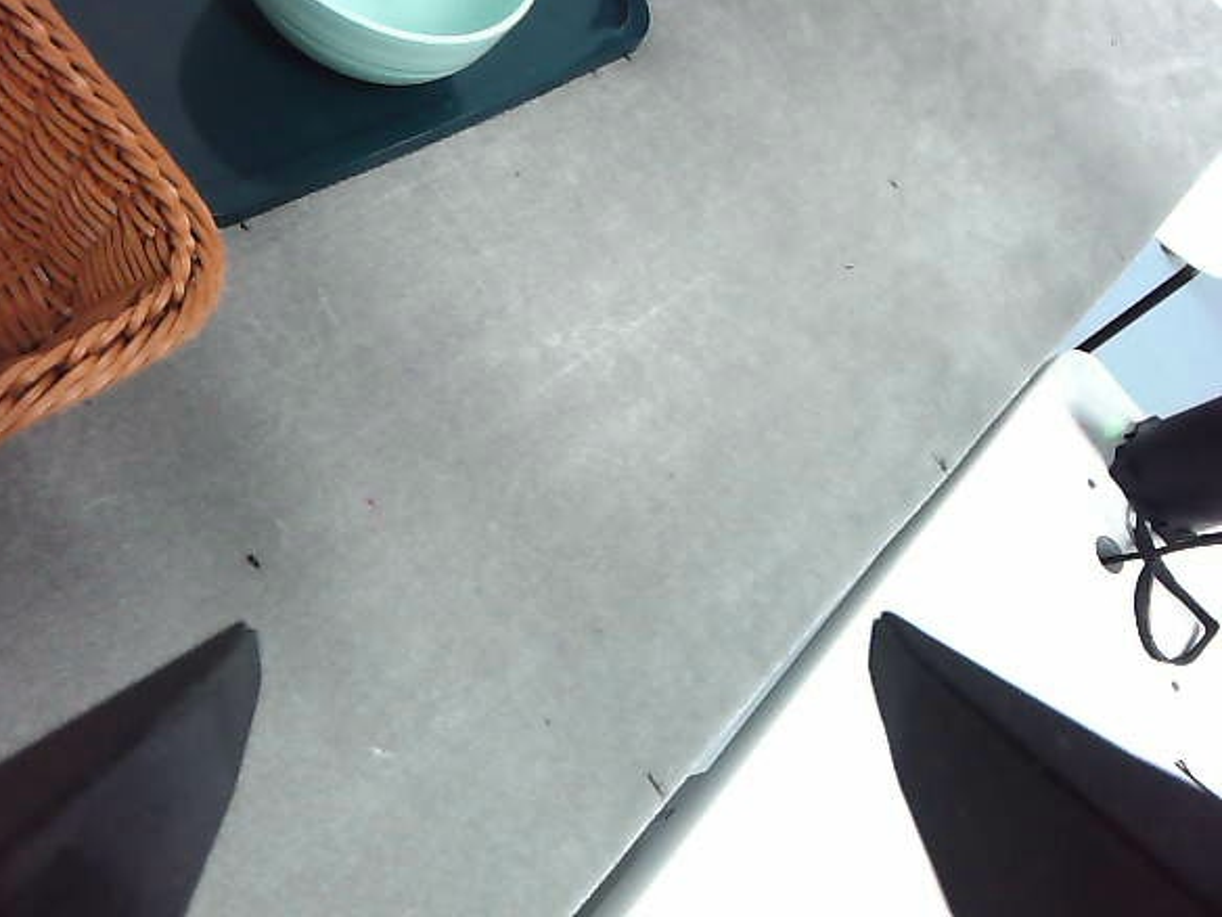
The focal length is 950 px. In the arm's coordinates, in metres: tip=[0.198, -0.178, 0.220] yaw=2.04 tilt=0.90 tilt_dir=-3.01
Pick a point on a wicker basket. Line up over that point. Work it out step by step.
Wicker basket: pixel (53, 252)
Where the gripper would land: (320, 794)
Gap right in the picture ≈ -0.102 m
Gap up in the picture ≈ 0.150 m
Picture right, in the arm's axes = (cos(yaw), sin(yaw)) = (cos(2.04), sin(2.04)) = (-0.452, 0.892)
Picture up, in the arm's axes = (-sin(yaw), cos(yaw)) = (-0.892, -0.452)
Move = gap right × picture right + gap up × picture up = -0.102 × (-0.452, 0.892) + 0.150 × (-0.892, -0.452) = (-0.088, -0.159) m
New position = tip + move = (0.198, -0.178) + (-0.088, -0.159) = (0.110, -0.337) m
Distance to move = √((-0.088)² + (-0.159)²) = 0.182 m
Lined up before the move (within 0.02 m)? 0.182 ≥ 0.02, so no
